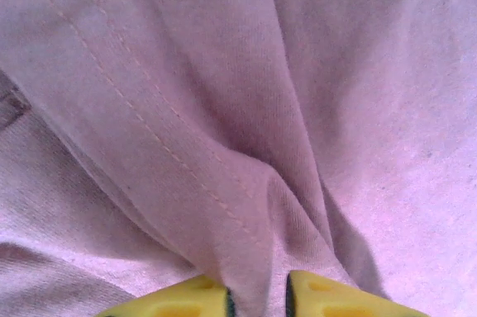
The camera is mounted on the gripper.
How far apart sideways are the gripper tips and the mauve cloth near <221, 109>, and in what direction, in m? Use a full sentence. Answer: The left/right gap between the gripper fingers and the mauve cloth near <221, 109> measures 0.012 m to the left.
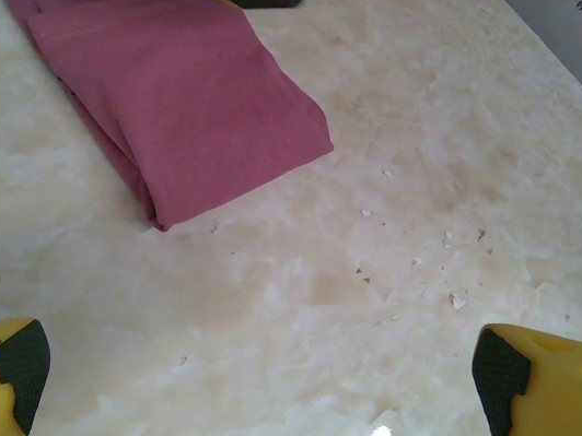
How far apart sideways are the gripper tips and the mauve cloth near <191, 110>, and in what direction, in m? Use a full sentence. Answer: The left/right gap between the gripper fingers and the mauve cloth near <191, 110> measures 0.050 m to the left.
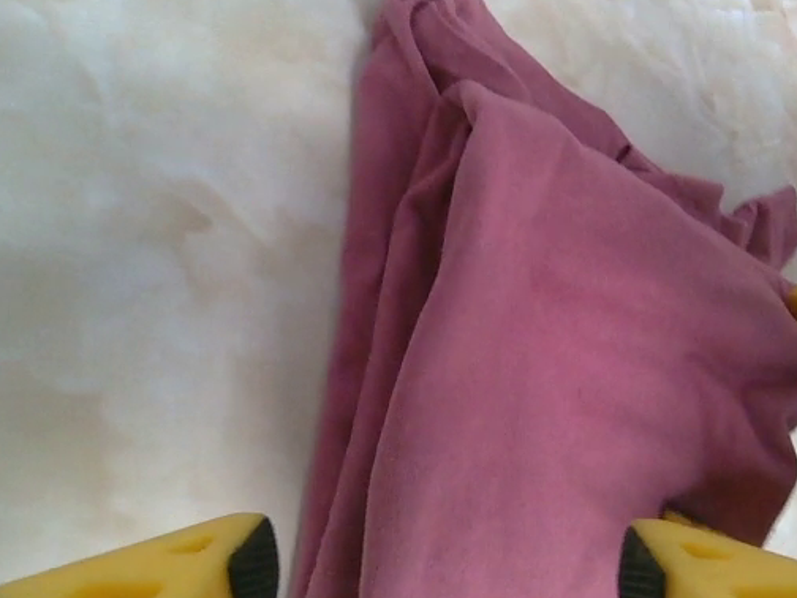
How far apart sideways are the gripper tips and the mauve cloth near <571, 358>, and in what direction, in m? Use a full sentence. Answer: The left/right gap between the gripper fingers and the mauve cloth near <571, 358> measures 0.033 m to the right.
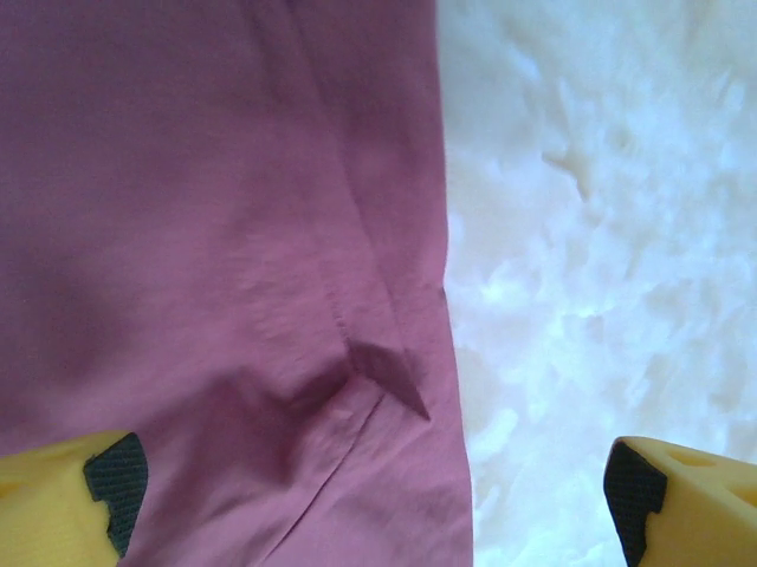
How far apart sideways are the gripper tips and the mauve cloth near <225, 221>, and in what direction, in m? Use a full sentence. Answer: The left/right gap between the gripper fingers and the mauve cloth near <225, 221> measures 0.041 m to the left.
